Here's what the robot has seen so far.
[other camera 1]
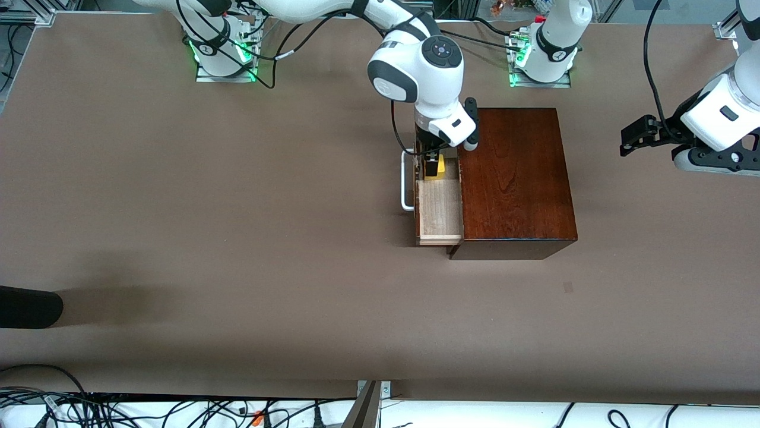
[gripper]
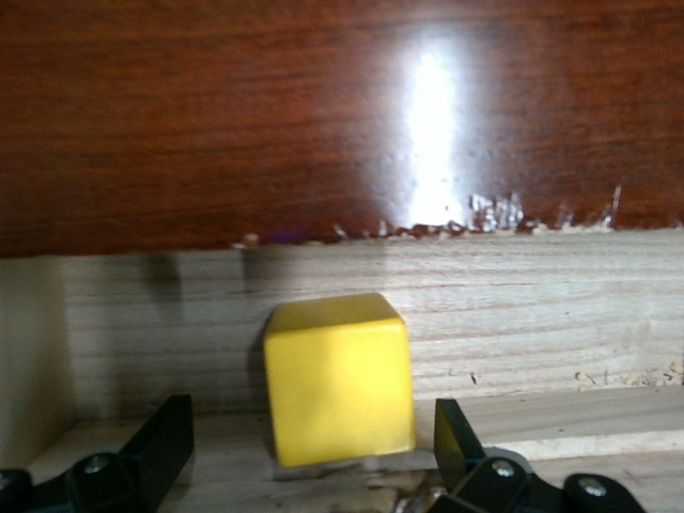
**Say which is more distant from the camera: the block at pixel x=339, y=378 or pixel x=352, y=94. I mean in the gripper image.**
The block at pixel x=339, y=378

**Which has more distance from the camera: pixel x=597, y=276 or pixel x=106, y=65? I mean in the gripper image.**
Pixel x=597, y=276

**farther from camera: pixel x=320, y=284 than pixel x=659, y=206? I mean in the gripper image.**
Yes

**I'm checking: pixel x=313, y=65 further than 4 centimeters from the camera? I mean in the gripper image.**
Yes

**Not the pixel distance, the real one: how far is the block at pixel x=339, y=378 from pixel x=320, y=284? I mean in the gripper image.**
Approx. 5 centimeters

